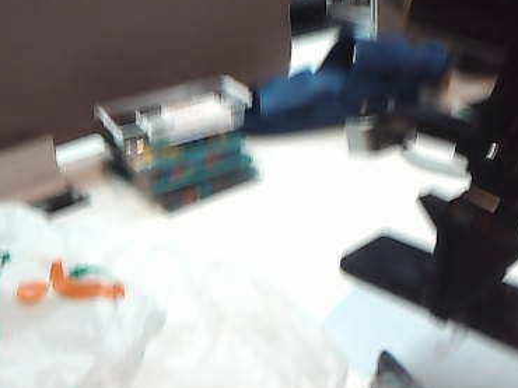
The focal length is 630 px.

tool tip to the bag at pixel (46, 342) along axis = 154 mm
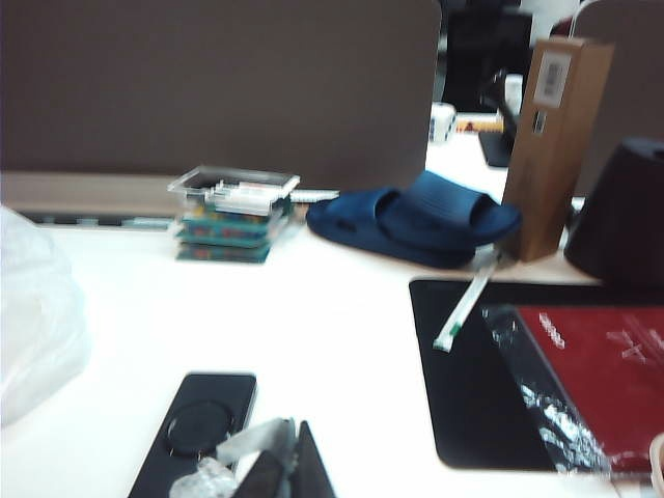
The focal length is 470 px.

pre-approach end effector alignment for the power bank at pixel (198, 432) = Left by 109 mm; down by 250 mm
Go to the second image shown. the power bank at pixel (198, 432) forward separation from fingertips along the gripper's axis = 187 mm
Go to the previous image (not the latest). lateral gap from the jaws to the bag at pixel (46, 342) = Left by 79 mm
